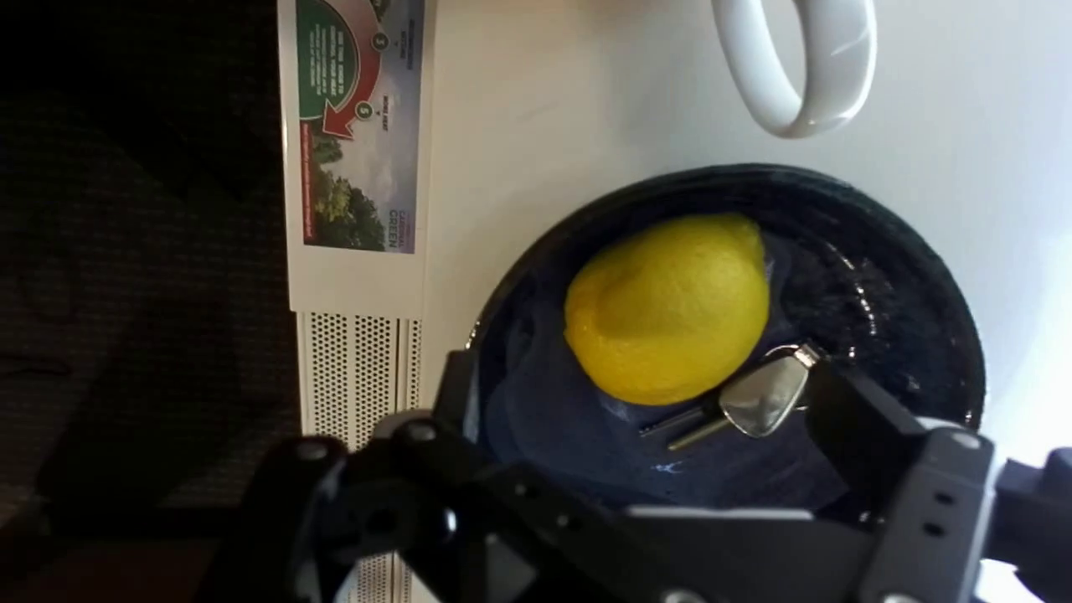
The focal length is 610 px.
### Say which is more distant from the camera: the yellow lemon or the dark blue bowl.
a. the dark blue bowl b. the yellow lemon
a. the dark blue bowl

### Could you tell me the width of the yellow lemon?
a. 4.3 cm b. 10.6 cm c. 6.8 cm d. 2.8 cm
c. 6.8 cm

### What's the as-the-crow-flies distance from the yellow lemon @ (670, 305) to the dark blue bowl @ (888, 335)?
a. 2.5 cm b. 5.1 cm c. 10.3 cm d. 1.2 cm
c. 10.3 cm

